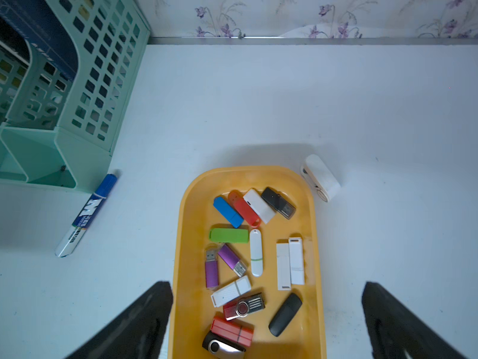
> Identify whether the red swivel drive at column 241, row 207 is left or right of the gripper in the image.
From what I can see, left.
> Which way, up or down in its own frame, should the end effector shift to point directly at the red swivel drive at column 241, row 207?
The gripper should go down.
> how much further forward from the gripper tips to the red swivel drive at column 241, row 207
Approx. 181 millimeters.
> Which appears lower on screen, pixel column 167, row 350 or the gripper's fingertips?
In the image, pixel column 167, row 350 appears lower than the gripper's fingertips.
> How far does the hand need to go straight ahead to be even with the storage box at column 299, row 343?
About 82 millimeters along the axis.
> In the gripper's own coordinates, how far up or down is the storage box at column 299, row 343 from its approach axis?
It's 204 millimeters down.
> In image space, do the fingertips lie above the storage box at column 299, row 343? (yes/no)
Yes.
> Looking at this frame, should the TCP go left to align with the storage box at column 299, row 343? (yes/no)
no
